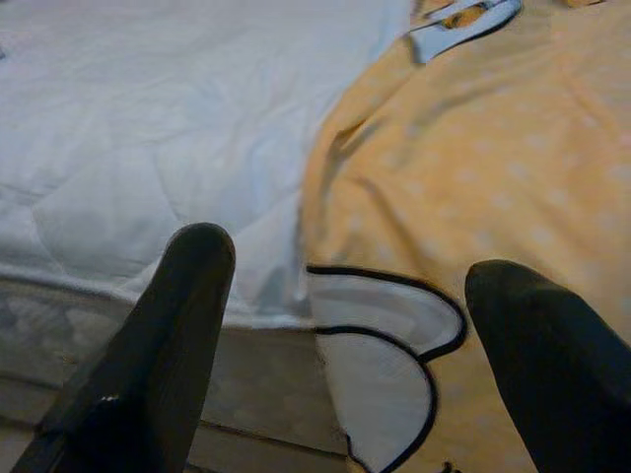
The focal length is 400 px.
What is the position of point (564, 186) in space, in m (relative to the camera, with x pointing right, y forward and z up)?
(0.133, 0.214, 0.027)

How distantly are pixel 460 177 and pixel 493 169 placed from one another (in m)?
0.019

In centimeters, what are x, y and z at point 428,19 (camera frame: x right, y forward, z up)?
(11.7, 42.2, 23.1)

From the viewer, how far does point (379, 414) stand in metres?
0.252

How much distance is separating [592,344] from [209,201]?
0.259 m

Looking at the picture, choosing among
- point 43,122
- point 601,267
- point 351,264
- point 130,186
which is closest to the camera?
point 601,267

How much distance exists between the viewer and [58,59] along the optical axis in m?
0.510

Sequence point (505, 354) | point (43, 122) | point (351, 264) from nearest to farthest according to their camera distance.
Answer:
1. point (505, 354)
2. point (351, 264)
3. point (43, 122)

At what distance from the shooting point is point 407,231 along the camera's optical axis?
0.230 metres

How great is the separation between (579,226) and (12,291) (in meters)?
0.422

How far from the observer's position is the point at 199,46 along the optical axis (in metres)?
0.485

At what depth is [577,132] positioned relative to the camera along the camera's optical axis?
0.766ft

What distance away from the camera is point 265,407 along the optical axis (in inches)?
14.11

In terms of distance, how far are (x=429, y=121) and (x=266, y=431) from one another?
32.8 centimetres

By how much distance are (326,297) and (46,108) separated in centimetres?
36.3

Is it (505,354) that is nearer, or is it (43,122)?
(505,354)

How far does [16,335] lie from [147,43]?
1.239 feet

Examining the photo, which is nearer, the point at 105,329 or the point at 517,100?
the point at 517,100

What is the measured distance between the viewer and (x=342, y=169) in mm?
260

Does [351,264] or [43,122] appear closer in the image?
[351,264]

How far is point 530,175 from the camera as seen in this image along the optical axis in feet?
0.732

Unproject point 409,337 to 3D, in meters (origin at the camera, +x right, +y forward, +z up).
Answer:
(0.052, 0.228, -0.058)

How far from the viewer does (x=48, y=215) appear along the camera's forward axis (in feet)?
1.049
